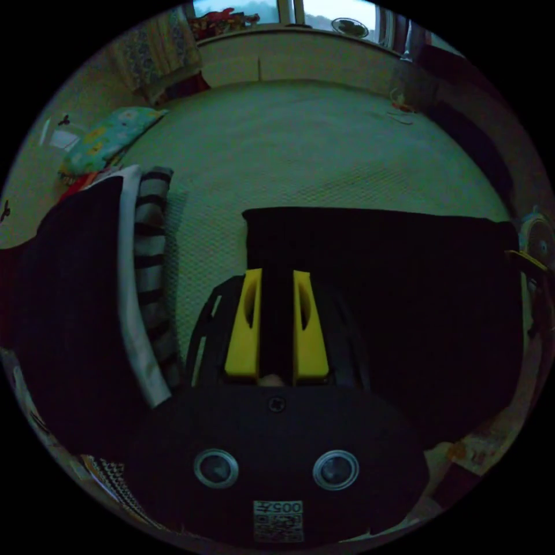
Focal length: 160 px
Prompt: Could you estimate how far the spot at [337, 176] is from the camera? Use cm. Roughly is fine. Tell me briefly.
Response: Somewhere near 26 cm.

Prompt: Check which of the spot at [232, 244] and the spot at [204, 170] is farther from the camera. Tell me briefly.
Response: It's the spot at [204, 170].

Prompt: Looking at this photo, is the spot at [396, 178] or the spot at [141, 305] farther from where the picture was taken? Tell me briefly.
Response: The spot at [396, 178] sits farther back.

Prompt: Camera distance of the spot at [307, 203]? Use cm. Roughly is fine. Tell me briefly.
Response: About 24 cm from the camera.

